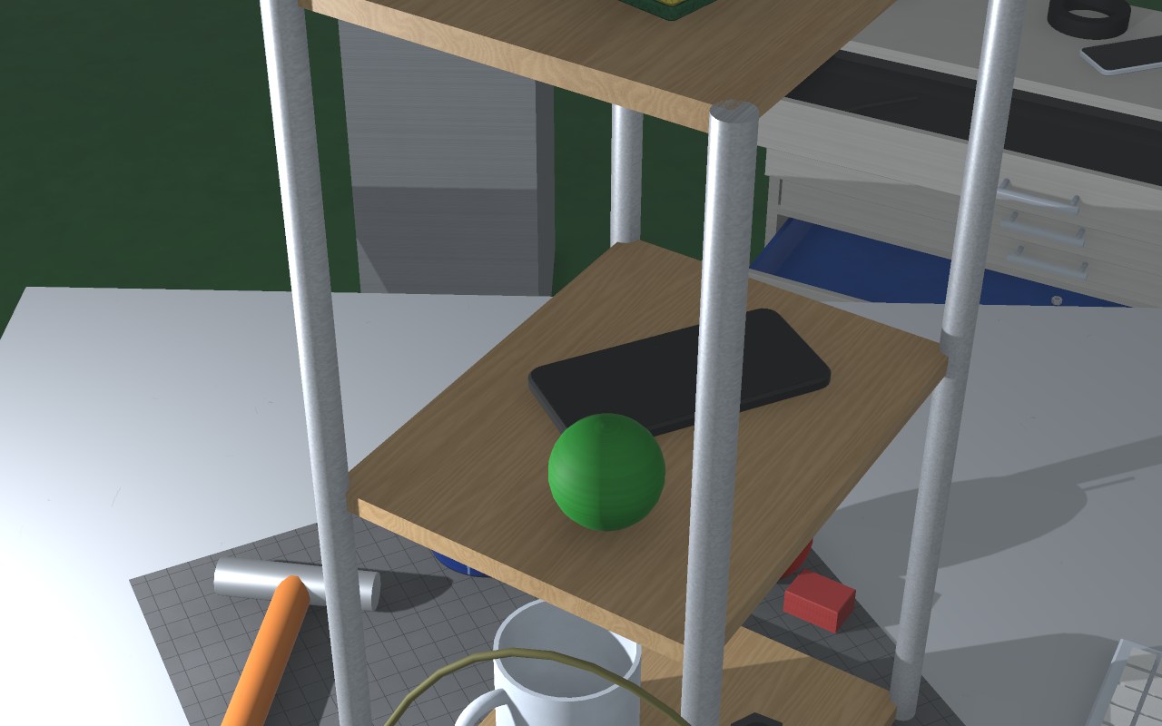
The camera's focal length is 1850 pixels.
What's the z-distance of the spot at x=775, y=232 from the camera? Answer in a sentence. The spot at x=775, y=232 sits about 2.74 m away.
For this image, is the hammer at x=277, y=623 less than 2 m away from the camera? yes
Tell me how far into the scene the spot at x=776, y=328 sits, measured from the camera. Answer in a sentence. I'd say 1.02 m.
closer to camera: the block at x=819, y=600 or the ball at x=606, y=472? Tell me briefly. the ball
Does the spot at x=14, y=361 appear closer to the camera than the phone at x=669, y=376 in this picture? no
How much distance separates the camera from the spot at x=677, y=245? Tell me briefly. 3.00 m from the camera.
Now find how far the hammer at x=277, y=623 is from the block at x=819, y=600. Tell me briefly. Roughly 0.36 m in a straight line.
